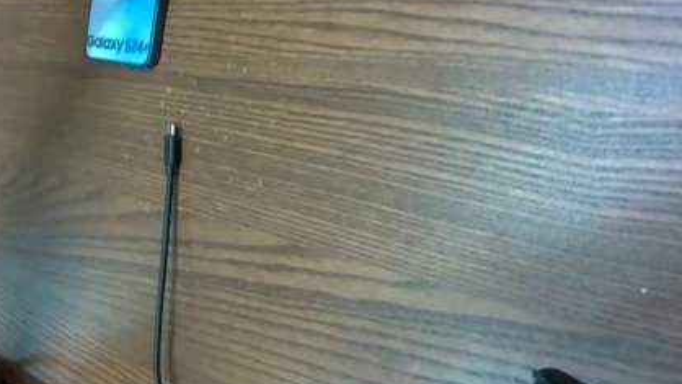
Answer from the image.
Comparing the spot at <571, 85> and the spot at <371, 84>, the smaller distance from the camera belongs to the spot at <571, 85>.
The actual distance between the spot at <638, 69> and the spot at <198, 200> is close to 24.6 cm.
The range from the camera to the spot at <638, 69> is 22.8 cm.
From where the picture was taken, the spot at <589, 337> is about 23.8 cm away.
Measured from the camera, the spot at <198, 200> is 34.0 cm away.
